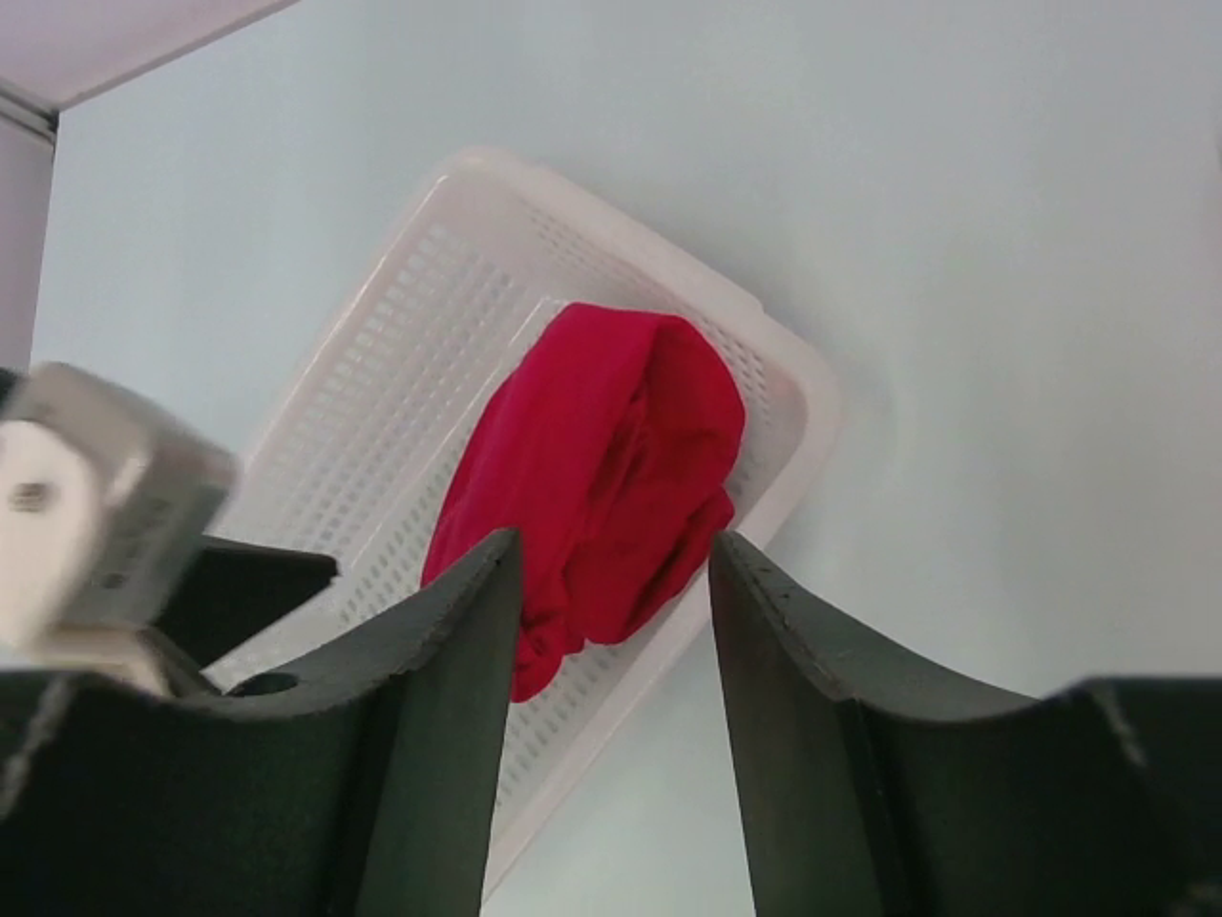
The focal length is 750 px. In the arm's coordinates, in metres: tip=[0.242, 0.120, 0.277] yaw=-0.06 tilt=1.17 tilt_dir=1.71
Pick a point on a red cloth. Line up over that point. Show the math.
Red cloth: pixel (600, 453)
Where the gripper would land: (837, 605)
Error right in the image ≈ -0.088 m
Error up in the image ≈ 0.068 m
Image right, in the arm's axes = (cos(yaw), sin(yaw)) = (cos(-0.06), sin(-0.06)) = (0.998, -0.060)
Image up, in the arm's axes = (-sin(yaw), cos(yaw)) = (0.060, 0.998)
Move = error right × image right + error up × image up = -0.088 × (0.998, -0.060) + 0.068 × (0.060, 0.998) = (-0.084, 0.073) m
Goal = tip + move = (0.242, 0.120) + (-0.084, 0.073) = (0.158, 0.193) m
Distance to move = √((-0.084)² + 0.073²) = 0.111 m
Already lined up (within 0.02 m)? 0.111 ≥ 0.02, so no
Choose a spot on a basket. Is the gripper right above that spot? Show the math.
Basket: pixel (503, 243)
Where the gripper would land: (837, 605)
Error right in the image ≈ -0.165 m
Error up in the image ≈ 0.207 m
Image right, in the arm's axes = (cos(yaw), sin(yaw)) = (cos(-0.06), sin(-0.06)) = (0.998, -0.060)
Image up, in the arm's axes = (-sin(yaw), cos(yaw)) = (0.060, 0.998)
Move = error right × image right + error up × image up = -0.165 × (0.998, -0.060) + 0.207 × (0.060, 0.998) = (-0.152, 0.216) m
Goal = tip + move = (0.242, 0.120) + (-0.152, 0.216) = (0.090, 0.336) m
Distance to move = √((-0.152)² + 0.216²) = 0.264 m
Lined up (within 0.02 m)? 0.264 ≥ 0.02, so no
